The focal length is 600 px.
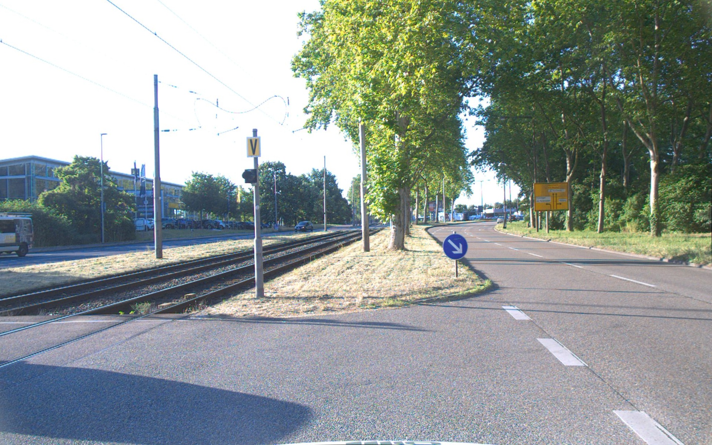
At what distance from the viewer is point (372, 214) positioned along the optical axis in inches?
971

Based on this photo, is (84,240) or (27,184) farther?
(27,184)

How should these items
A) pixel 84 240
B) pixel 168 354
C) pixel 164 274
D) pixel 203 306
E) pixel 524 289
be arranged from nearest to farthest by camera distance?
pixel 168 354
pixel 203 306
pixel 524 289
pixel 164 274
pixel 84 240

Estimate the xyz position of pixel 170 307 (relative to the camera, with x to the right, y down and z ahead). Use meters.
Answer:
(-3.65, 1.61, 11.37)

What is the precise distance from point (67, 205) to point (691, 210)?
53443 millimetres

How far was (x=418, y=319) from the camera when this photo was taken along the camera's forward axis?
9240 millimetres

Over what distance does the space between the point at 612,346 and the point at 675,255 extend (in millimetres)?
16862

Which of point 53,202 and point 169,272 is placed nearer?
point 169,272

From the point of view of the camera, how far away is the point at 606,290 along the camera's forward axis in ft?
42.1

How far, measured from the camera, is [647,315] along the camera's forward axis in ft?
31.1

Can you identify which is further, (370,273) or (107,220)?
(107,220)

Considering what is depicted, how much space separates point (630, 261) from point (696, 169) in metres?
26.1

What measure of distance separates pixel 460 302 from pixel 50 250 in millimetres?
42843

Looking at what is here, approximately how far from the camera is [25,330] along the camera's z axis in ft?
29.9

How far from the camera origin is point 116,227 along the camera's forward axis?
6174 cm

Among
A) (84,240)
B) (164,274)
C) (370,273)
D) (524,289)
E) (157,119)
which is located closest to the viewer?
(524,289)

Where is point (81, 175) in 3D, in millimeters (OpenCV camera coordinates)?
(-27486, -4053, 58631)

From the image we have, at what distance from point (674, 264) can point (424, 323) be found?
47.9 ft

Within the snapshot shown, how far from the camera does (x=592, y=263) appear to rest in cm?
2050

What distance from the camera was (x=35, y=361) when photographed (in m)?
6.88

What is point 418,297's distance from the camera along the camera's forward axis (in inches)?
447

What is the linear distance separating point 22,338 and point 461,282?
28.3 ft

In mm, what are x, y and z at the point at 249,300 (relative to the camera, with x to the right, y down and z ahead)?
(-2158, 1486, 11484)
